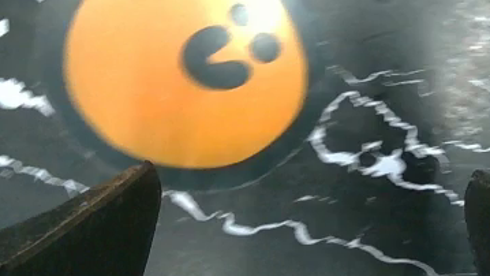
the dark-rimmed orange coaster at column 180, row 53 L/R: Left
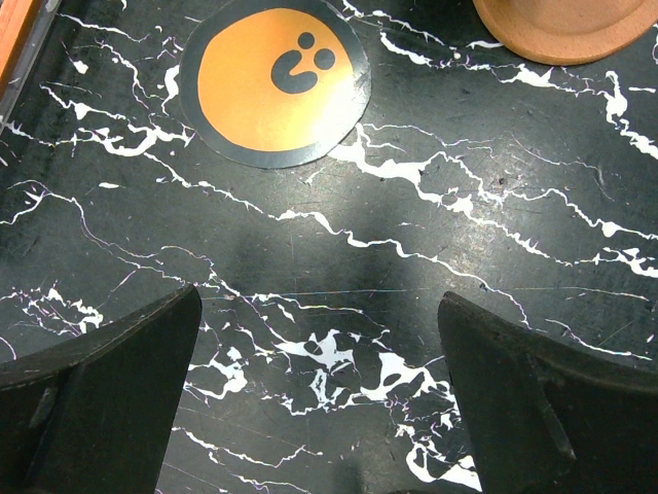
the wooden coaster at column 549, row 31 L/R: Right
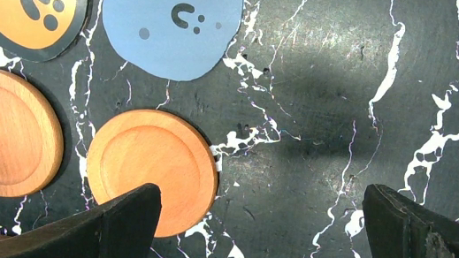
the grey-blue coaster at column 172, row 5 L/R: Left
